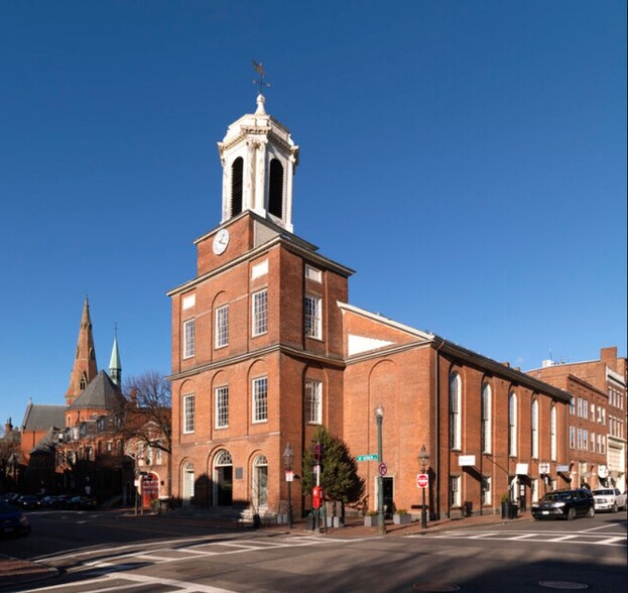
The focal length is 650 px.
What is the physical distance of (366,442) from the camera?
3766cm

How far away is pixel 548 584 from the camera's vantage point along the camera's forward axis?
13070 mm

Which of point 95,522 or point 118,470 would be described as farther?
point 118,470

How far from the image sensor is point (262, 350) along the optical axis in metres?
36.4

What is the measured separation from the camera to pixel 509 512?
3359 cm

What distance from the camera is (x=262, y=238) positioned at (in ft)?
135

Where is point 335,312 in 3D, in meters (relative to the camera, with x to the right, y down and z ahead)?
(1.33, 0.98, 40.66)

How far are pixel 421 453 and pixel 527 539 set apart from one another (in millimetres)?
8740

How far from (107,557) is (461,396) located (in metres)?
23.6

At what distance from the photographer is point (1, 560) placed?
1805 cm

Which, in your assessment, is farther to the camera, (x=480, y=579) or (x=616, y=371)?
(x=616, y=371)

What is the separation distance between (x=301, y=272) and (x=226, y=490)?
14.0 m

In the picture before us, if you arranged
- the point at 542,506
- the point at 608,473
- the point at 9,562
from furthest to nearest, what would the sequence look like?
1. the point at 608,473
2. the point at 542,506
3. the point at 9,562

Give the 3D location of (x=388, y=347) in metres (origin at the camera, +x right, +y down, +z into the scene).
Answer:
(4.29, 2.93, 37.19)

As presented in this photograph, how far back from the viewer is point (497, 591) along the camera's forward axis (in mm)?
12438

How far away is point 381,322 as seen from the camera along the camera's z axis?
38156 mm

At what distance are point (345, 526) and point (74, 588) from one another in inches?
737

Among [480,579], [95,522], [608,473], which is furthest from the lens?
[608,473]

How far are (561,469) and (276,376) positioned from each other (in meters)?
26.7

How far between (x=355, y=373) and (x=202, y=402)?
10.3 m

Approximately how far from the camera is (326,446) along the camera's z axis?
34.7 meters

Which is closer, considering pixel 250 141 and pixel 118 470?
pixel 250 141

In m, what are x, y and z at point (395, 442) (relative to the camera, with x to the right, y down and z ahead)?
(4.52, 8.07, 35.84)
